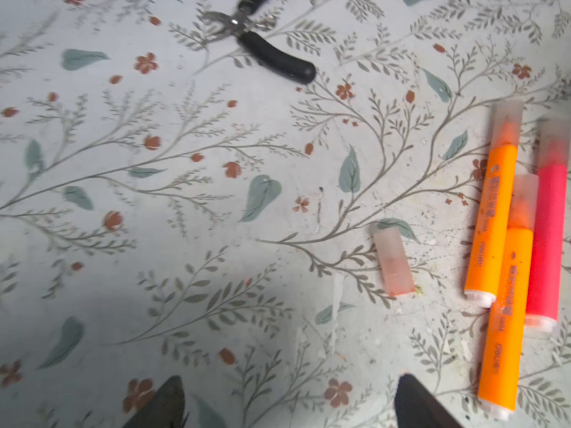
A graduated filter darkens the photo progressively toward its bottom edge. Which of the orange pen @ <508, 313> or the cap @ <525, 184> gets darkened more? the orange pen
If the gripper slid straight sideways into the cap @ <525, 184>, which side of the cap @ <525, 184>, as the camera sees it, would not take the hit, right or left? right
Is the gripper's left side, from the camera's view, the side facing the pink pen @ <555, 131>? no
